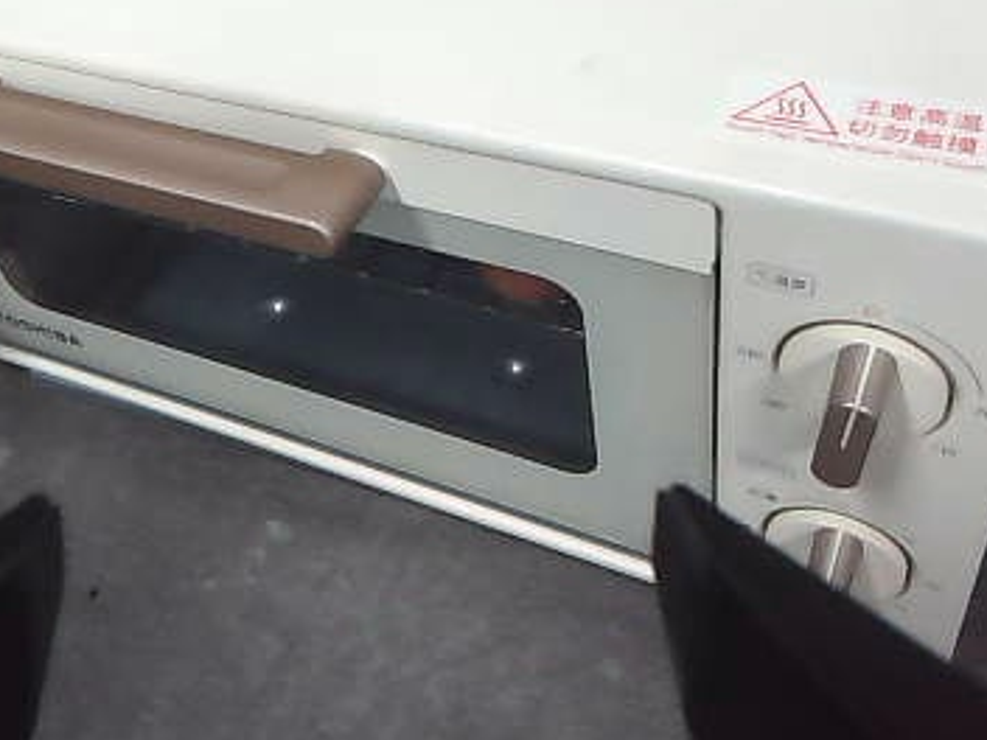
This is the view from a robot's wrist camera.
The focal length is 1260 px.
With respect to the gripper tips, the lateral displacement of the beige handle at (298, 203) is 1.4 centimeters left.
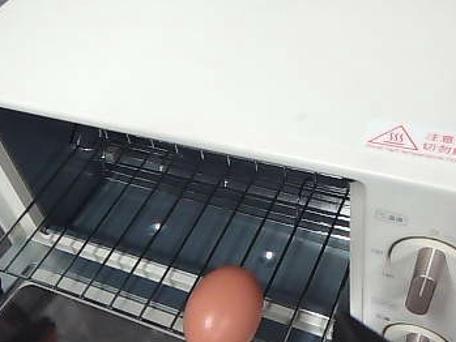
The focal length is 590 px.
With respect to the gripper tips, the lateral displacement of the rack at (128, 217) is 5.8 centimeters left.
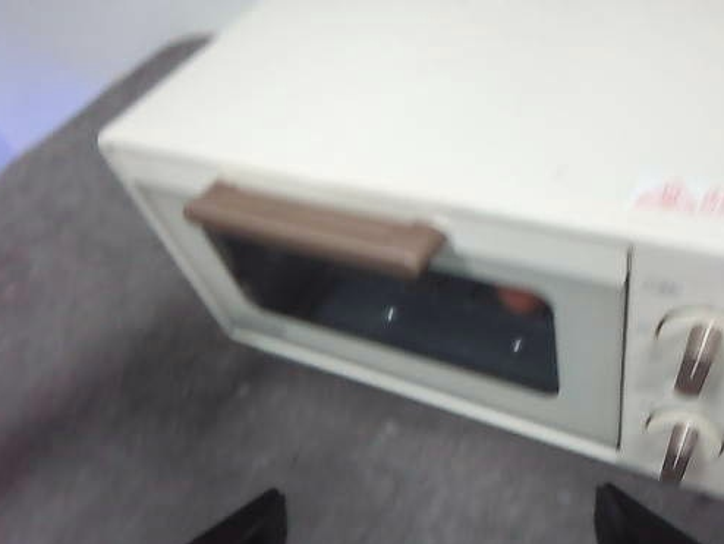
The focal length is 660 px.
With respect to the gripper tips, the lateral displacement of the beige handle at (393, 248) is 2.0 centimeters left.
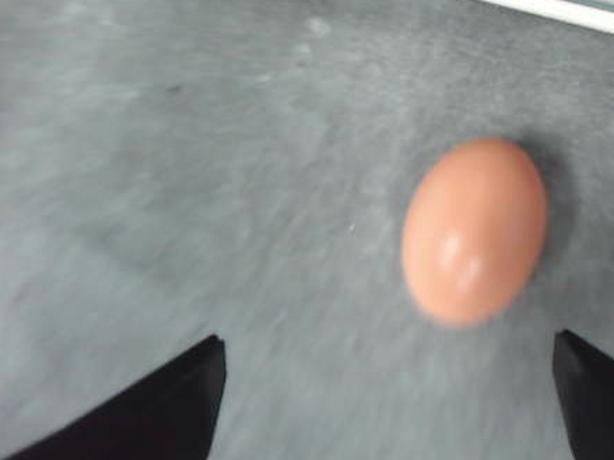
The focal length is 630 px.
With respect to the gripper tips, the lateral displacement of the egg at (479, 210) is 2.6 centimeters right.
